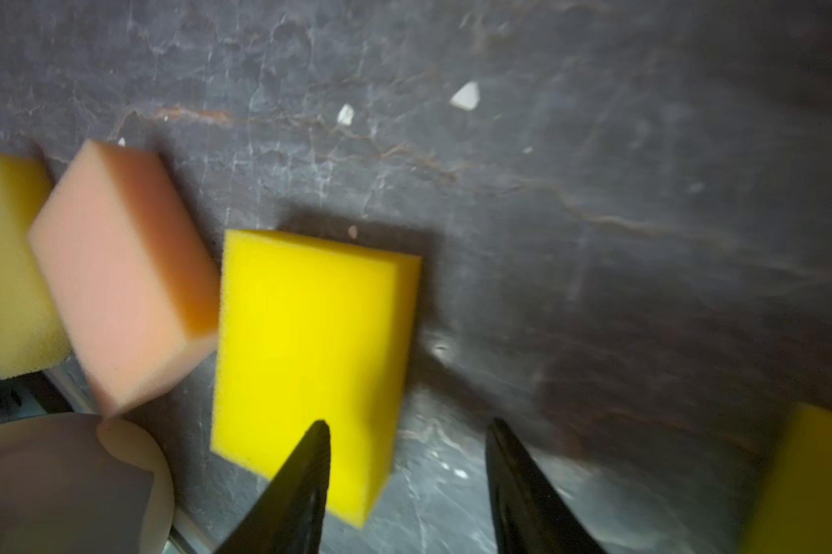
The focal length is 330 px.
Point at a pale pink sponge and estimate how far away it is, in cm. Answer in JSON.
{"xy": [125, 264], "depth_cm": 14.2}
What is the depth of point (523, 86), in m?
0.109
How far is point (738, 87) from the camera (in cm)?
9.0
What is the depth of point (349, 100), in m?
0.133
